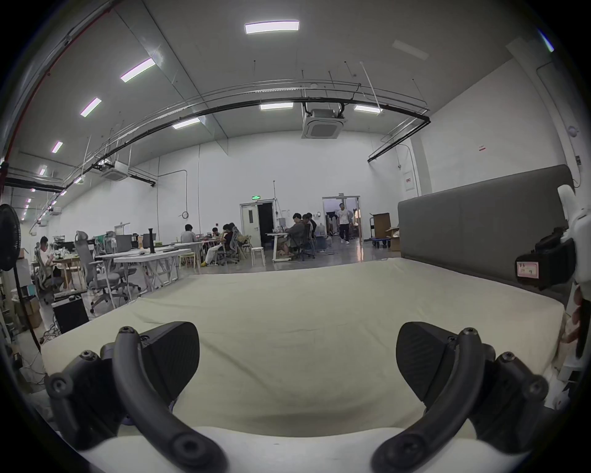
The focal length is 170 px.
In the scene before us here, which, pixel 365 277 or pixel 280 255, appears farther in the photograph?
pixel 280 255

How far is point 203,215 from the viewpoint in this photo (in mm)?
6963

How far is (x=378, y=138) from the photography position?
720.8 centimetres

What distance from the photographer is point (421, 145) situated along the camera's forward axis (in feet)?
19.912

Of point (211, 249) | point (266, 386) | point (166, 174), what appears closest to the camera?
point (266, 386)

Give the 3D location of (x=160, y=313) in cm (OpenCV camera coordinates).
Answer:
(-63.1, 35.4, 60.9)

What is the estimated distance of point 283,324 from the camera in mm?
570

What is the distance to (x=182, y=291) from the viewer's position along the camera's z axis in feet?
3.121

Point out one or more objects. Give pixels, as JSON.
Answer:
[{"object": "fan", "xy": [9, 236]}]

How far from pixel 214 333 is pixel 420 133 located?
978.8cm

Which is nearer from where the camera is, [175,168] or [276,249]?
[276,249]

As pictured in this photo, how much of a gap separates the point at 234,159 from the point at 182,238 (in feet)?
14.496

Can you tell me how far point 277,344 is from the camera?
453mm

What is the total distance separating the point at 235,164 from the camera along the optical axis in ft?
22.988

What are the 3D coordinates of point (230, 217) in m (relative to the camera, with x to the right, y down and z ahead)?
(-2.786, -0.841, 7.074)

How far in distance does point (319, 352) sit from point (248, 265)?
4217mm

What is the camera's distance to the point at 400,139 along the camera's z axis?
483.9 cm

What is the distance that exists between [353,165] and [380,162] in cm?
149.6
